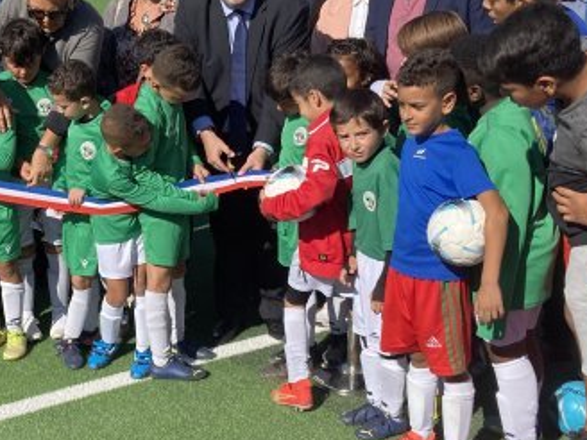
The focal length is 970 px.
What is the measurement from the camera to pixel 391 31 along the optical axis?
566 cm

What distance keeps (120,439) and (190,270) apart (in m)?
2.78

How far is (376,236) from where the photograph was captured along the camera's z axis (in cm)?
463

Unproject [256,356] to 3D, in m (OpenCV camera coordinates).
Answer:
(-0.22, 0.81, 5.68)

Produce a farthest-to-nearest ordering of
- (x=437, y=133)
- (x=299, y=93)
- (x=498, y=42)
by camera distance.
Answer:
(x=299, y=93) → (x=437, y=133) → (x=498, y=42)

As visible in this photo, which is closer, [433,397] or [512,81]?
[512,81]

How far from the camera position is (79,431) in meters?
4.65

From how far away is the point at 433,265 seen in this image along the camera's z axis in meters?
4.14

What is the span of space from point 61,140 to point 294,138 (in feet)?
4.59

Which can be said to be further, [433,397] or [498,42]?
[433,397]

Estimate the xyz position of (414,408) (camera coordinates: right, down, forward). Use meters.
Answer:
(0.54, 0.86, 4.46)

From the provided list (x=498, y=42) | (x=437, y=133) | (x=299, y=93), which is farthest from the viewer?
(x=299, y=93)

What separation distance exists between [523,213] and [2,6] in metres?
3.69

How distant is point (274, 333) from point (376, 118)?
6.41 feet

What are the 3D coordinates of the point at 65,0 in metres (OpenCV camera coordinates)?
(-1.36, -1.31, 5.72)

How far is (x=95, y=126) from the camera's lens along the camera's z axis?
17.3 ft

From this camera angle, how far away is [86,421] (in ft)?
15.7

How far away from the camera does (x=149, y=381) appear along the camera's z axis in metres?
5.28

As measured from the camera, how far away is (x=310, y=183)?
15.6 feet

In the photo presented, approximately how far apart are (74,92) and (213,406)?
72.7 inches

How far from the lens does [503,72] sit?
11.5 feet

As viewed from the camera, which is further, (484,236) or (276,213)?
(276,213)

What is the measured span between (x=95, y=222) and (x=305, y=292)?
123 cm
